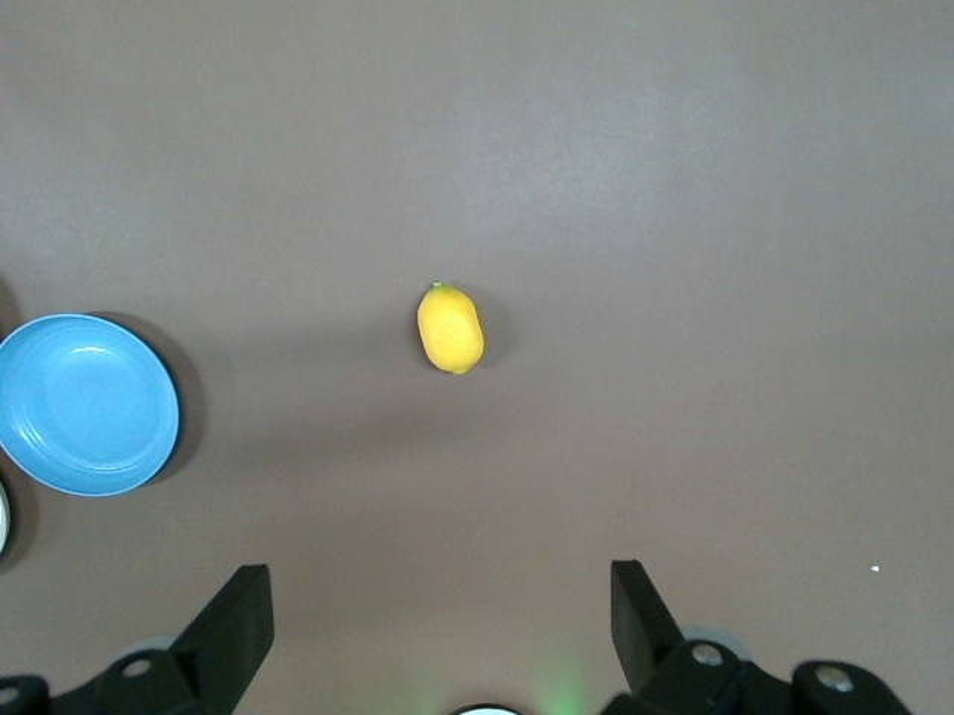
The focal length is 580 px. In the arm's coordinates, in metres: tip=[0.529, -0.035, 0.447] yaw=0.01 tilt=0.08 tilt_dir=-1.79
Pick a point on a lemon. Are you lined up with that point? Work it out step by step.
Lemon: at (452, 335)
Going straight down, the gripper lands at: (472, 340)
Gap right in the image ≈ -0.020 m
Gap up in the image ≈ 0.005 m
Image right, in the arm's axes = (cos(yaw), sin(yaw)) = (cos(0.01), sin(0.01)) = (1.000, 0.010)
Image up, in the arm's axes = (-sin(yaw), cos(yaw)) = (-0.010, 1.000)
Move = gap right × image right + gap up × image up = -0.020 × (1.000, 0.010) + 0.005 × (-0.010, 1.000) = (-0.020, 0.005) m
New position = tip + move = (0.529, -0.035) + (-0.020, 0.005) = (0.509, -0.030) m
Distance to move = √((-0.020)² + 0.005²) = 0.021 m
Lined up (within 0.02 m)? 0.021 ≥ 0.02, so no
